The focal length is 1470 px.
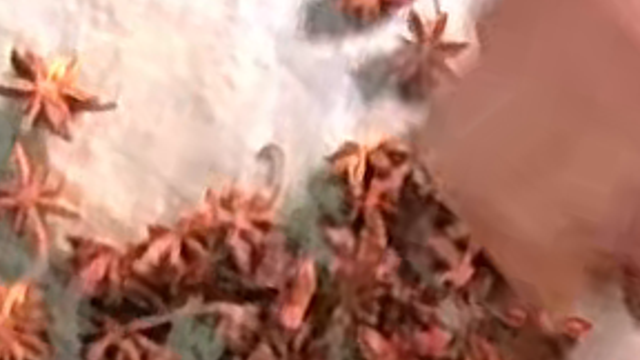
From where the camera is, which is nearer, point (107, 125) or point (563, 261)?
point (563, 261)

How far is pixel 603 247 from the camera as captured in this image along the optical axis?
30.6 centimetres

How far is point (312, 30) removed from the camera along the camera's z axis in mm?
442

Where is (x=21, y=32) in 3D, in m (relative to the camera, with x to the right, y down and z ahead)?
(-0.089, -0.044, 0.437)

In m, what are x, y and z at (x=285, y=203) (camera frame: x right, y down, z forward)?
(-0.010, 0.007, 0.425)

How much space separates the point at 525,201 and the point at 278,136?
139mm

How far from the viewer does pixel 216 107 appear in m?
0.434

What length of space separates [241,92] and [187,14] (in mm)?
30

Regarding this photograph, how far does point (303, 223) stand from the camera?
423mm

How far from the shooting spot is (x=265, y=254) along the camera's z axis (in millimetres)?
403

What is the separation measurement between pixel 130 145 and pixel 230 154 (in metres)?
0.030

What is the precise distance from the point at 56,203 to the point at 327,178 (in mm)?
78

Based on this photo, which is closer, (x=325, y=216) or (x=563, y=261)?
(x=563, y=261)

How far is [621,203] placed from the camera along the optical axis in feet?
0.960

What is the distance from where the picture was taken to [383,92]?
43.5 centimetres

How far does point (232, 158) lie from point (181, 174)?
0.052ft

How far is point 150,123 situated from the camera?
0.433 meters

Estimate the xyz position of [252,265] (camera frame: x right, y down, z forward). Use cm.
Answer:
(-1.9, 2.3, 40.2)

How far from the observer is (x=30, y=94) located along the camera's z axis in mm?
418

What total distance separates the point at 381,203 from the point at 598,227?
12.0cm
